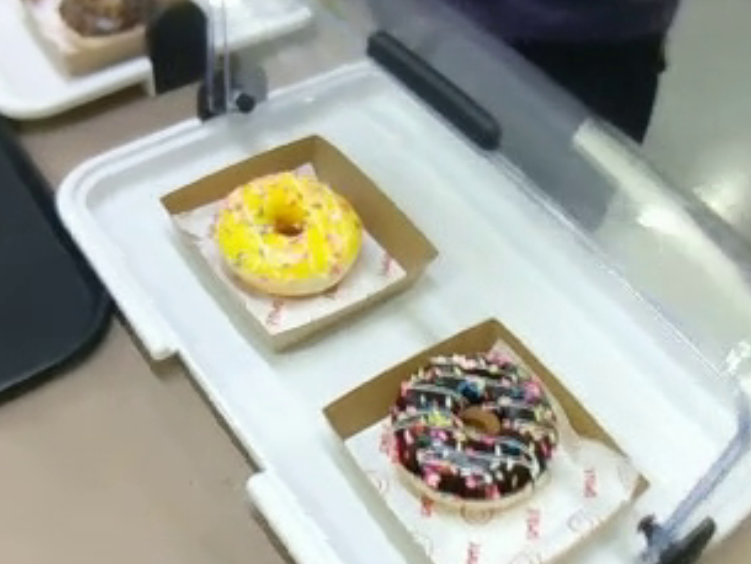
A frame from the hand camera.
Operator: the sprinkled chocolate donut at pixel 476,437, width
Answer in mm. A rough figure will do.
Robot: 91
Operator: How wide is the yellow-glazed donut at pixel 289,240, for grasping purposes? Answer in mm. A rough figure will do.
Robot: 93
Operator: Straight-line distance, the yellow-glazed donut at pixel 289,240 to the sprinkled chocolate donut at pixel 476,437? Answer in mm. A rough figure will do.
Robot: 177
